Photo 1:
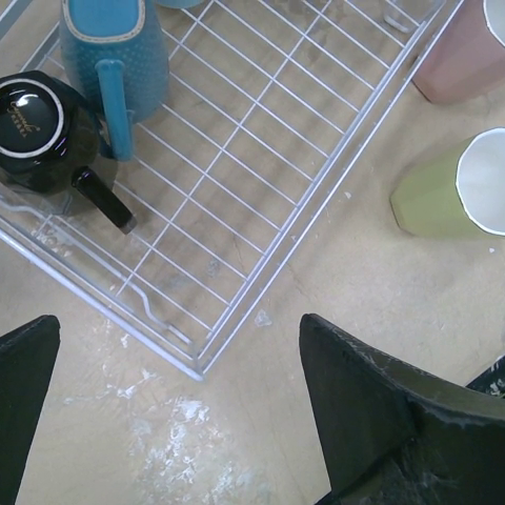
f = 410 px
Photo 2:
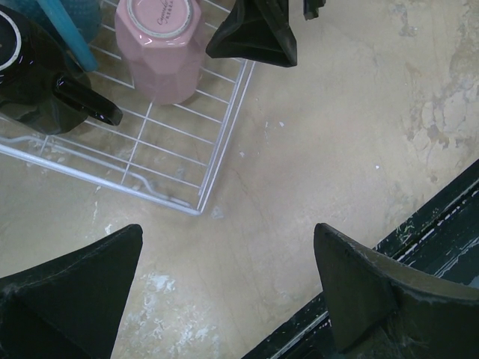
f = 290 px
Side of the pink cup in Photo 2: left.
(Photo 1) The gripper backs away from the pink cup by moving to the left.
